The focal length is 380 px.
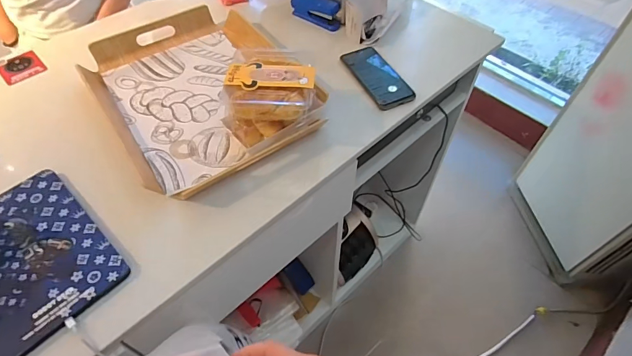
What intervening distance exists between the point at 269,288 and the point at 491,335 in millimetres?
778

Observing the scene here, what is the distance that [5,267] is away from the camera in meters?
0.489

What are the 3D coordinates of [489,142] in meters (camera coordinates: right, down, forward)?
(0.790, -0.162, 1.726)

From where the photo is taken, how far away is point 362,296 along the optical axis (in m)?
1.489

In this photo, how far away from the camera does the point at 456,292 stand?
4.465 ft

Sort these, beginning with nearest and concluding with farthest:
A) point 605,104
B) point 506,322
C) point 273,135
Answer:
point 273,135, point 605,104, point 506,322

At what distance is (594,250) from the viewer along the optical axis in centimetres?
121.1

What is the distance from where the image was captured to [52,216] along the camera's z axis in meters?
0.538

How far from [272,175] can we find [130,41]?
43.5 cm

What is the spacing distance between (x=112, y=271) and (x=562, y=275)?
147.9 cm

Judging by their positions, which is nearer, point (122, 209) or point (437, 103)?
point (122, 209)

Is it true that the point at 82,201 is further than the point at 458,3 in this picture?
No

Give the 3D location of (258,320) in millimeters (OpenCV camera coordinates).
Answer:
(-169, 414, 1103)

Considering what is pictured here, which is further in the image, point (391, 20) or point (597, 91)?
point (597, 91)

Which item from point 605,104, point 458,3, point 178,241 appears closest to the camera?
point 178,241

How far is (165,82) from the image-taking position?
2.362 ft

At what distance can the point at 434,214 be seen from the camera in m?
1.398

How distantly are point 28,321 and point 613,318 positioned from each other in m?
1.517

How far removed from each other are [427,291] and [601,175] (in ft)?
2.192

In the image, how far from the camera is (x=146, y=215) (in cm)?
53.9

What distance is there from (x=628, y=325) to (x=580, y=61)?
1311 millimetres

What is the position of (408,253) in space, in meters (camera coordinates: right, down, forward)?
(0.349, 0.283, 1.424)

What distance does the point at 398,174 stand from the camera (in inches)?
51.42
